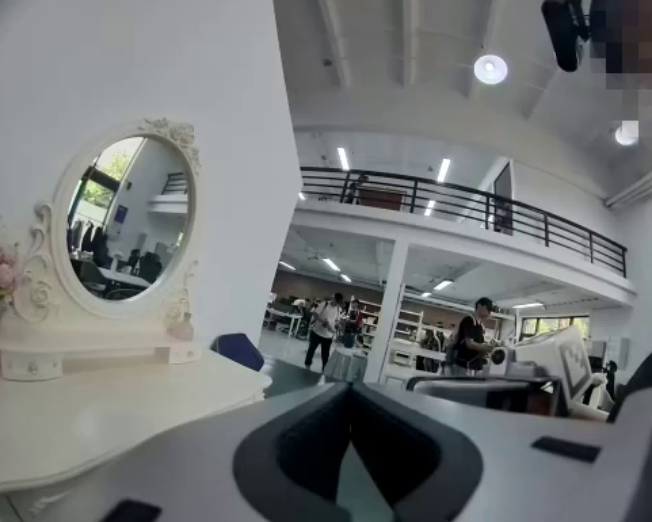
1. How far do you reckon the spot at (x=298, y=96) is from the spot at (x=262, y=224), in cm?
471.0
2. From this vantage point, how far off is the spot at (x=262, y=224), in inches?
51.0
